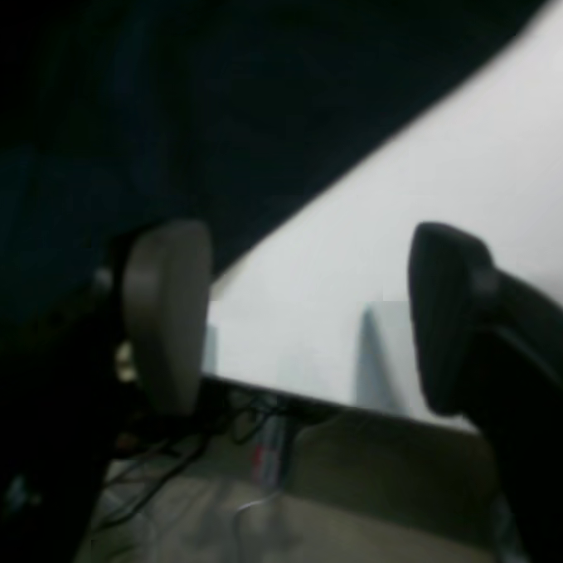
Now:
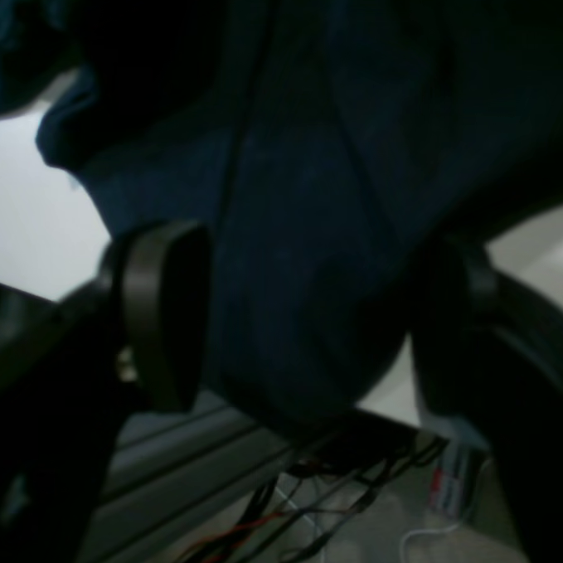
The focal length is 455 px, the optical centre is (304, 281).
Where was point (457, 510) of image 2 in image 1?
[276, 480]
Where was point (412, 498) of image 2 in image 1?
[230, 472]
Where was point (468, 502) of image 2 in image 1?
[285, 473]
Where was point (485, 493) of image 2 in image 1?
[297, 460]
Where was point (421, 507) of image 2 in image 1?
[244, 481]
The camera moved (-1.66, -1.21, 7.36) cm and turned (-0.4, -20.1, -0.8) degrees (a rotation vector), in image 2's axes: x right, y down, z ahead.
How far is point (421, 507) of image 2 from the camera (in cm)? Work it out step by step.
Same point in image 1: (244, 481)
Lens distortion: small
With the camera's turn undone = (244, 481) rotated by (0.4, 20.1, 0.8) degrees = (403, 480)
Parallax in y = 480 - 507 = -27 px
Pixels from centre = 480 - 281 = 199 px
Depth = (focal length · move down - pixels from centre · move ahead) / parallax = (455 · (-1.21) - 199 · 7.36) / (-27) = (-550.55 - 1464.64) / (-27) = -2015.19 / (-27) = 74.6 cm
